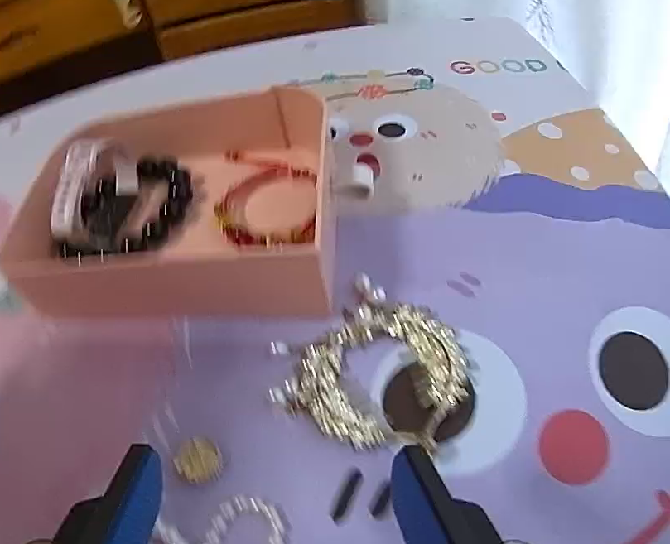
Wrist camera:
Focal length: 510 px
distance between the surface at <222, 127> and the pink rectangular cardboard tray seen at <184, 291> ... 12.5 centimetres
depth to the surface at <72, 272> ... 21.6 centimetres
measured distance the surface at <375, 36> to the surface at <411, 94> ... 10.6 centimetres
